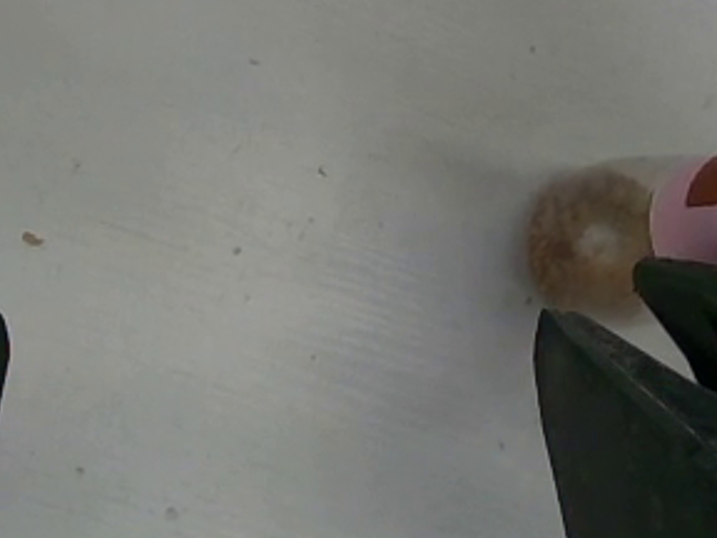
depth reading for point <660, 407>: 0.10 meters
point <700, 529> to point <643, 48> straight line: 0.34 meters
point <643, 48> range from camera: 0.40 meters
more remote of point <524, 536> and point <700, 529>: point <524, 536>
